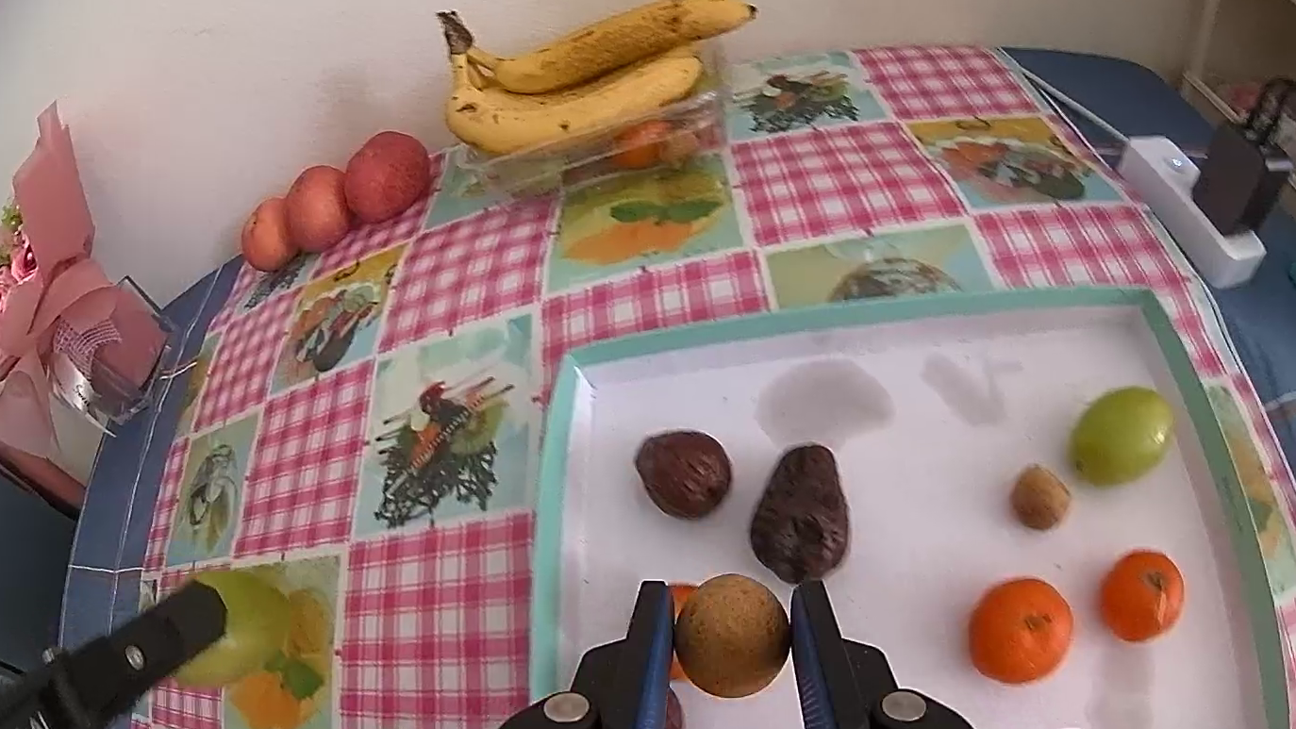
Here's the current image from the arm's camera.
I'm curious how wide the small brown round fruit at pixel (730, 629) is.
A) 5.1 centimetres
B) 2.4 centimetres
B
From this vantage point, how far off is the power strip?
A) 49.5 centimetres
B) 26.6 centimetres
B
